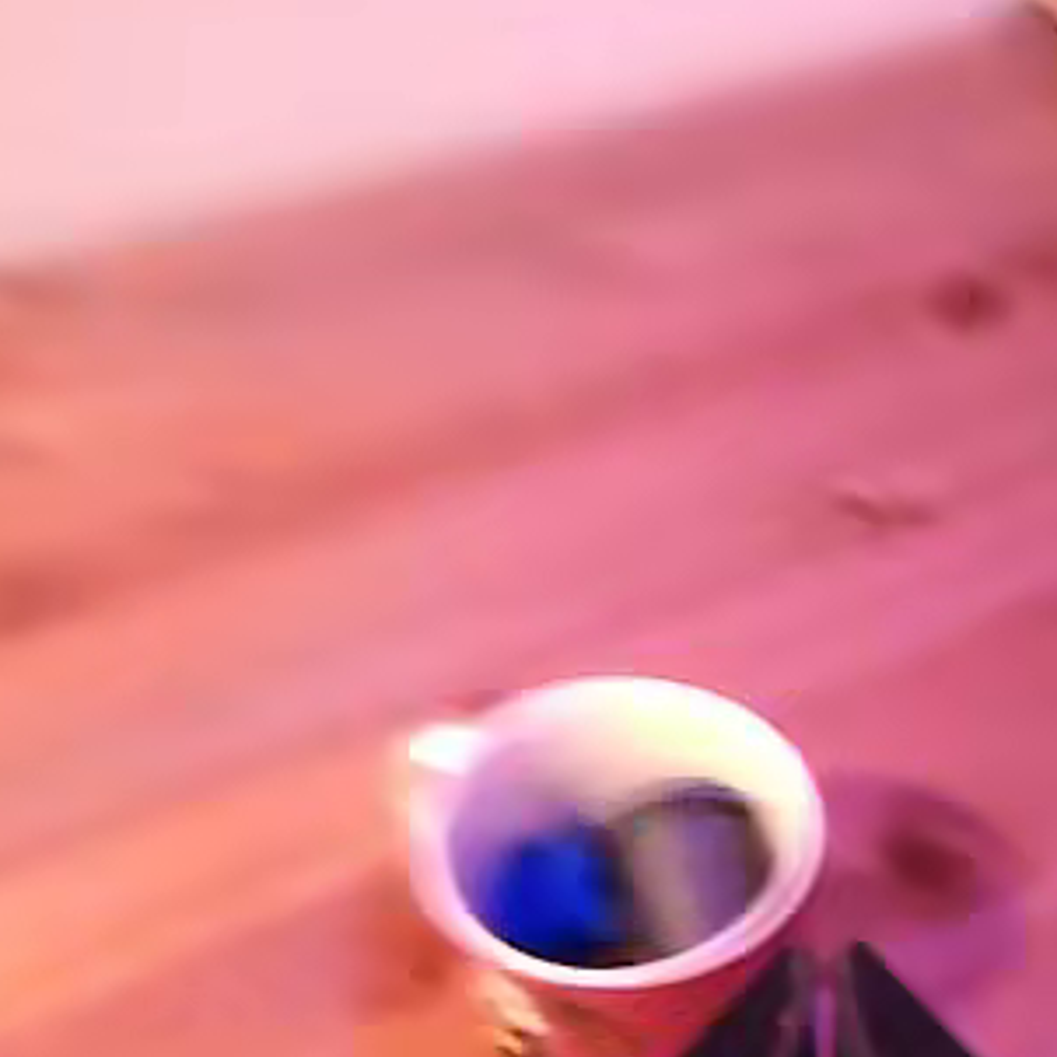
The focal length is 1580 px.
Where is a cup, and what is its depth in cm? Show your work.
Position in the image: (561, 754)
Opposite edges: (466, 955), (802, 766)
Size in pixels = sqrt((802 - 466)**2 + (955 - 766)**2) = 386 px
Physical size ~ 8.1 cm
Distance = focal length * physical size / size in pixels = 1580 * 8.1 / 386 = 33.2 cm
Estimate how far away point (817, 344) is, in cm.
60.5
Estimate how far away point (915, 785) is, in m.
0.443
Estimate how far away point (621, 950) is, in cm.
34.9
